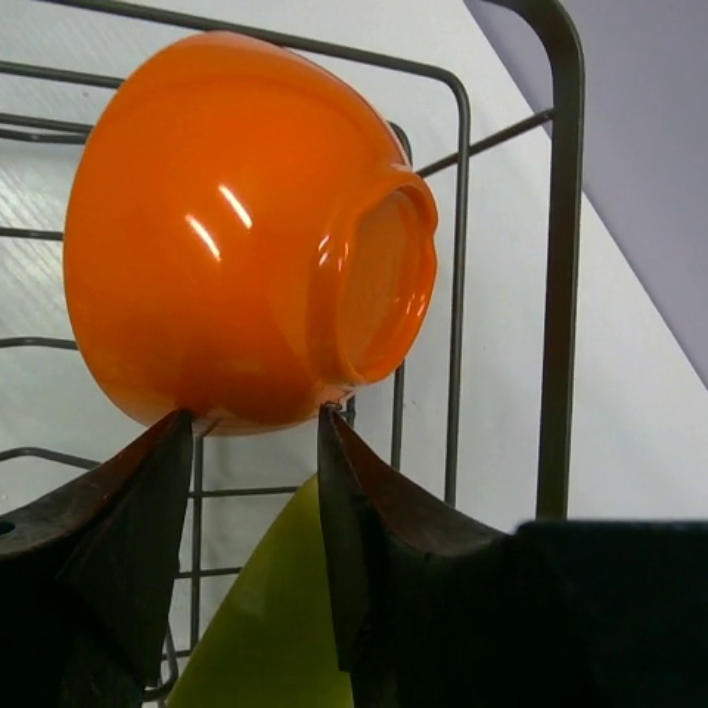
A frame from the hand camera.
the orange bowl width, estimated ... 9 centimeters.
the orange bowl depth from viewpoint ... 12 centimeters.
